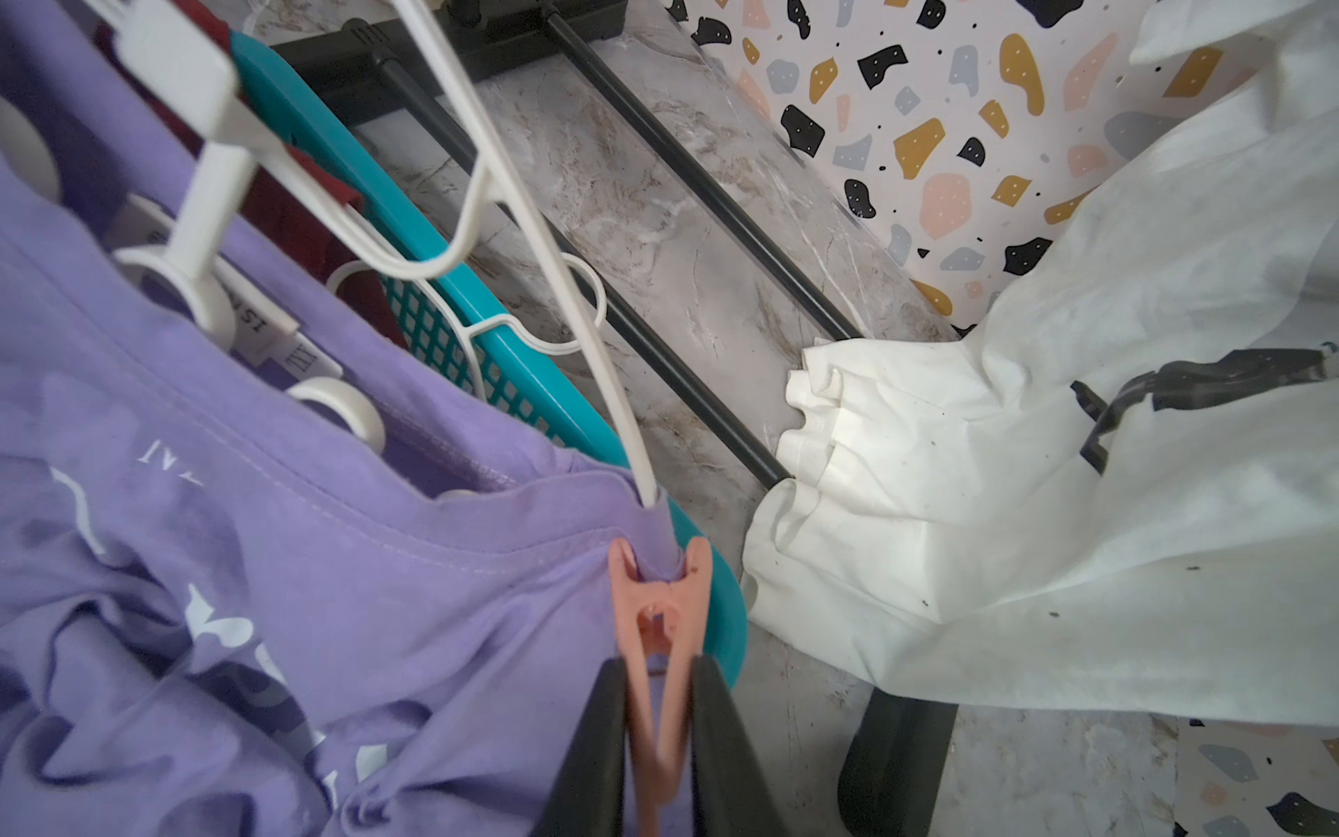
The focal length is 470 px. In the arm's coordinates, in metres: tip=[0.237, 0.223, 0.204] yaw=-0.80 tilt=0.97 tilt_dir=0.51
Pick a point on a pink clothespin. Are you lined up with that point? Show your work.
Pink clothespin: pixel (657, 608)
Where the gripper would land if lowered straight down: (662, 683)
Error right in the picture: about -0.004 m
Error up in the picture: about 0.013 m
Picture right, in the arm's axes = (cos(yaw), sin(yaw)) = (cos(-0.80), sin(-0.80)) = (0.697, -0.717)
Picture up, in the arm's axes = (-sin(yaw), cos(yaw)) = (0.717, 0.697)
Move = error right * picture right + error up * picture up = -0.004 * (0.697, -0.717) + 0.013 * (0.717, 0.697) = (0.007, 0.012) m
New position = tip + move = (0.237, 0.223) + (0.007, 0.012) = (0.244, 0.235) m
Distance to move = sqrt(0.007^2 + 0.012^2) = 0.014 m
Lined up (within 0.02 m)? 0.014 < 0.02, so yes
